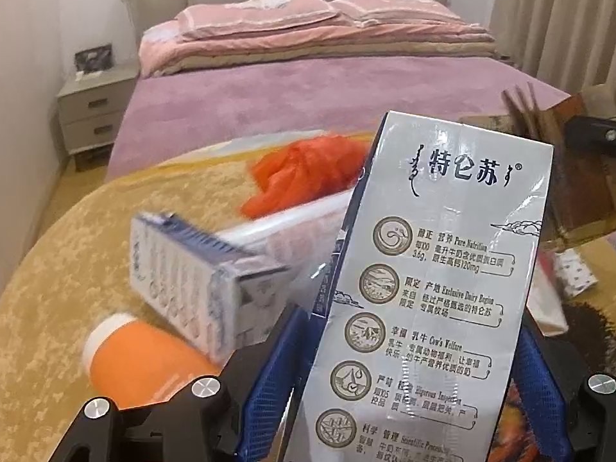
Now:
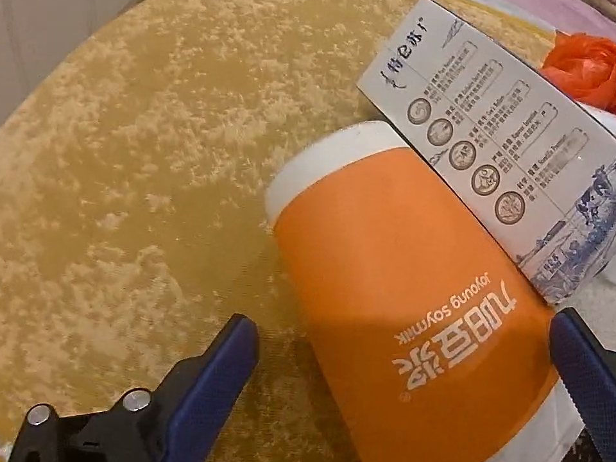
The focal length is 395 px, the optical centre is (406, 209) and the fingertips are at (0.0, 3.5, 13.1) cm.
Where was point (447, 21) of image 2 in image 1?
[142, 227]
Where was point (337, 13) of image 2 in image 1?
[120, 232]
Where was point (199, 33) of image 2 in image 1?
[48, 287]
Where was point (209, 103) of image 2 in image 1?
[65, 332]
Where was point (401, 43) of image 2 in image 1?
[132, 250]
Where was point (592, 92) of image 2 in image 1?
[285, 196]
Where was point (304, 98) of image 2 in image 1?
[111, 305]
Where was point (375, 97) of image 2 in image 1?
[139, 289]
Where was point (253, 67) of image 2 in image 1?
[82, 297]
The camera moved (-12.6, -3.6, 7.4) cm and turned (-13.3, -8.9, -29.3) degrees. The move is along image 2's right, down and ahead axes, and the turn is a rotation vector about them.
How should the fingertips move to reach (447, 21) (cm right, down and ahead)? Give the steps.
In image 1: (142, 227)
Lens distortion: too large to triangulate
Depth ≈ 15.3 cm
Right of the camera ≈ 1.8 cm
Down from the camera ≈ -8.0 cm
From the fingertips = (right, down, depth) - fingertips = (1.8, -8.0, 15.3) - (0.0, 3.5, 13.1) = (1.8, -11.5, 2.2) cm
Would the fingertips close on that exact spot? no
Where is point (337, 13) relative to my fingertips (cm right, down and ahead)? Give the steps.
In image 1: (120, 232)
Lens distortion: too large to triangulate
Depth ≈ 22.8 cm
Right of the camera ≈ -4.4 cm
Down from the camera ≈ -12.6 cm
From the fingertips = (right, down, depth) - fingertips = (-4.4, -12.6, 22.8) - (0.0, 3.5, 13.1) = (-4.4, -16.1, 9.7) cm
Would the fingertips close on that exact spot? no
